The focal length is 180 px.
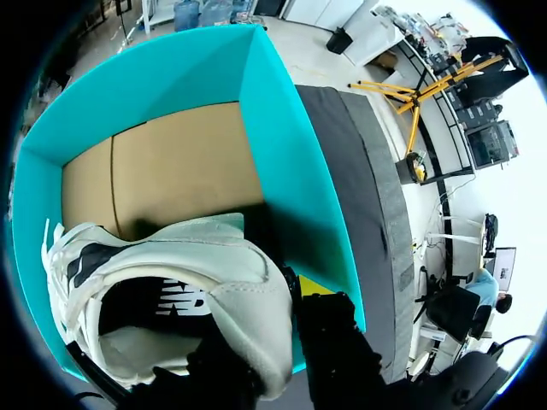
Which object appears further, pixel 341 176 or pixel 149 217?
pixel 341 176

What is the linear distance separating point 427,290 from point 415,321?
37.3 centimetres

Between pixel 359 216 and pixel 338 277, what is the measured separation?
0.191 m

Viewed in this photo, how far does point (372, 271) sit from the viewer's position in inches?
11.25

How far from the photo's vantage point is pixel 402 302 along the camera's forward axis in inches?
12.49

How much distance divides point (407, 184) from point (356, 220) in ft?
4.788

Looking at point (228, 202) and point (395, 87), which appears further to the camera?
point (395, 87)

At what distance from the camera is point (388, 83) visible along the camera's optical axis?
1.508 m

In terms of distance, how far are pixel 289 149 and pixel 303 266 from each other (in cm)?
11.2

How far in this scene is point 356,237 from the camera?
279mm

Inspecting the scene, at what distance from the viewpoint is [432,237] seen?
1.616 metres

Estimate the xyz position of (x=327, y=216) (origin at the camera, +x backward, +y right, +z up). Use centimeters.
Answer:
(-11.1, 2.7, -0.4)

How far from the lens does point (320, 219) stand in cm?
12.1

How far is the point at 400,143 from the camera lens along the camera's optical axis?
4.996ft

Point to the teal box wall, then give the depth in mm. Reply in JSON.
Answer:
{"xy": [282, 145], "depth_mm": 142}

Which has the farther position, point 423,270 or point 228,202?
point 423,270

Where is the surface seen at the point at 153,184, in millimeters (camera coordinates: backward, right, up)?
(-181, -167, 33)

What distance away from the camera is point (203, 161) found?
206 millimetres
